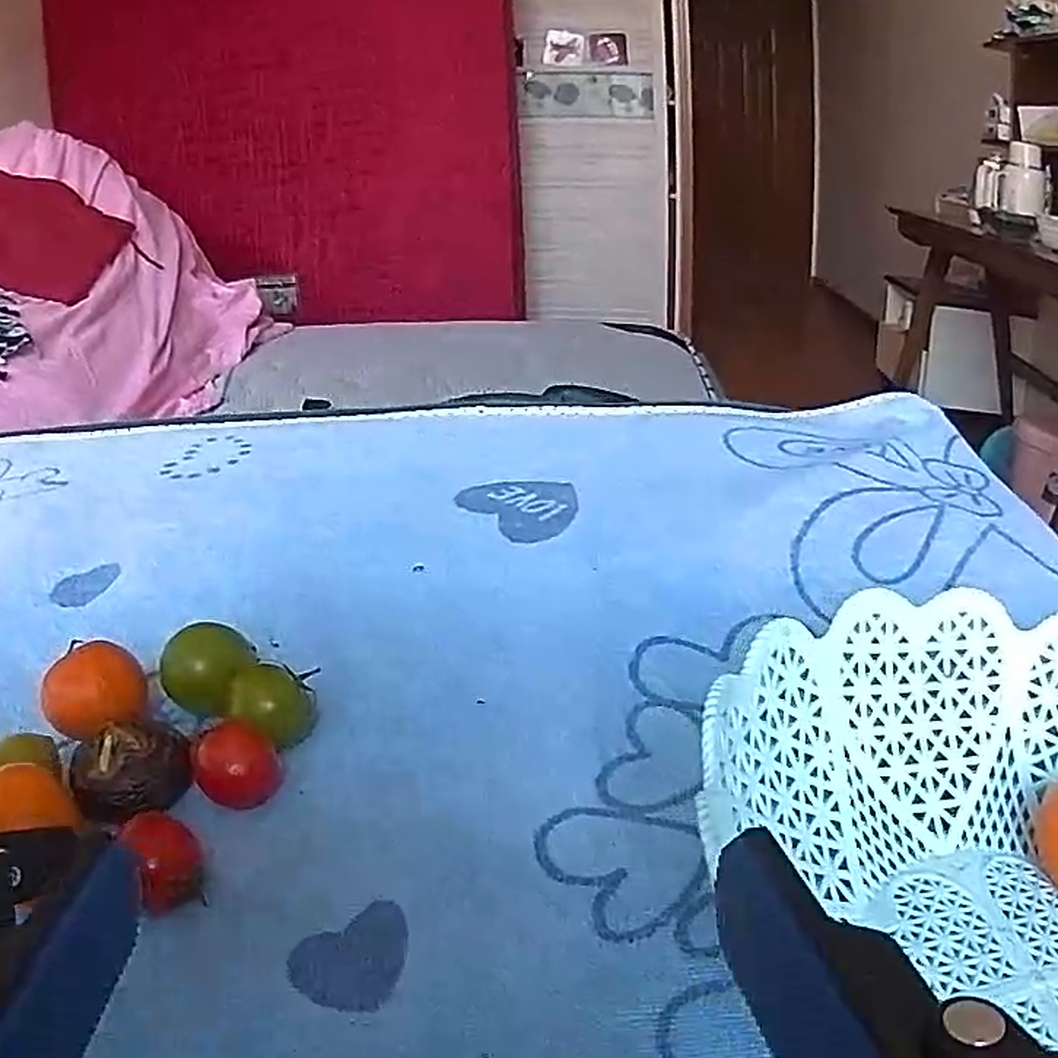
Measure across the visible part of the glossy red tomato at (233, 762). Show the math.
Real size ≈ 2.8 cm
Opposite edges: (204, 733), (268, 797)
Apparent size = √((268 - 204)² + (797 - 733)²) = 91 px
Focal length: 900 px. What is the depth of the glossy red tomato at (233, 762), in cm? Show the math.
Distance from the camera = focal length · real size / apparent size = 900 · 2.8 / 91 = 27.7 cm
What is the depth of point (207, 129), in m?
2.895
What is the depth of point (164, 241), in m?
2.034
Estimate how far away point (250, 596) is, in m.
0.391
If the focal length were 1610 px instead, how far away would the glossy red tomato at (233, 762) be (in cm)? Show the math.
Distance from the camera = focal length · real size / apparent size = 1610 · 2.8 / 91 = 49.5 cm
